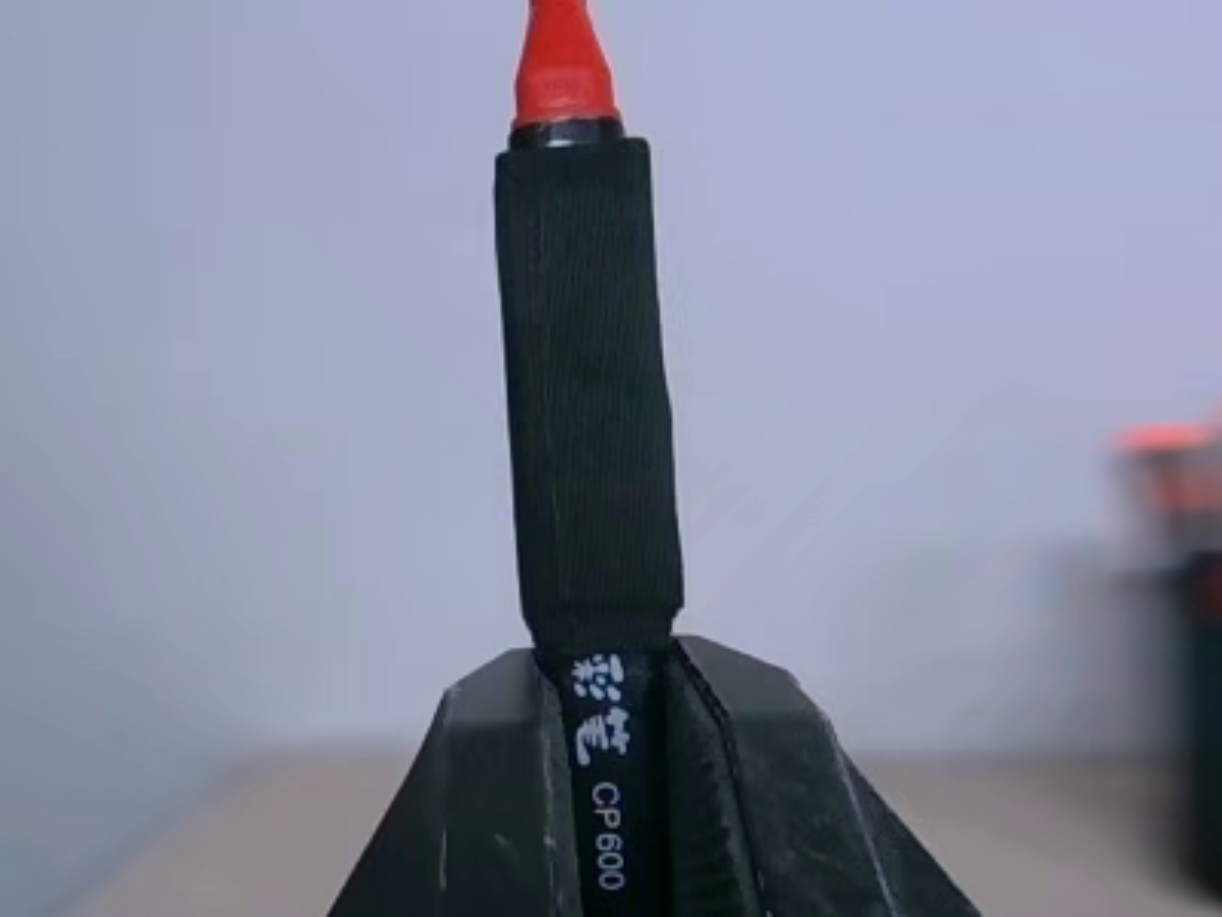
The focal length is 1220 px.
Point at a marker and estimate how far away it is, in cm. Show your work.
Position in the image: (600, 560)
Endpoints: (523, 588), (679, 576)
Apparent span = sqrt((679 - 523)^2 + (588 - 576)^2) = 156 px
Real span: about 1.2 cm
Depth = focal length * real span / apparent span = 1220 * 1.2 / 156 = 9.4 cm
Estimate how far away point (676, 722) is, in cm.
9.0
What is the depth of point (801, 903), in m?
0.065
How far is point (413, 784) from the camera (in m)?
0.082
